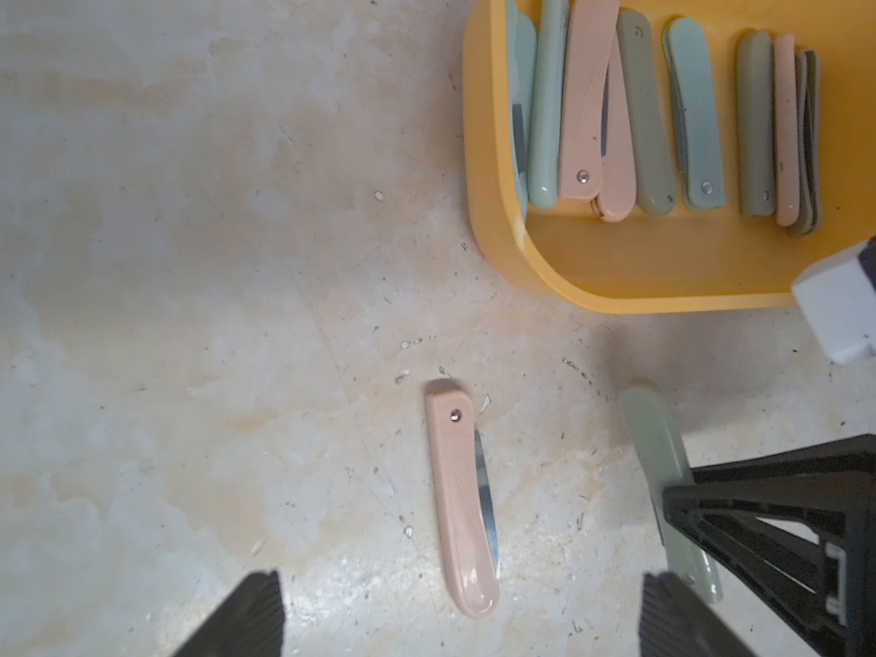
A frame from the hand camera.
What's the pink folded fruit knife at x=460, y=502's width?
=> Something like 2.7 centimetres.
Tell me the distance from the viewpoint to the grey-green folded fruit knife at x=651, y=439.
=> About 23.9 centimetres from the camera.
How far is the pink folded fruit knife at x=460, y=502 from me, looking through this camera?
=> It's about 23.1 centimetres away.
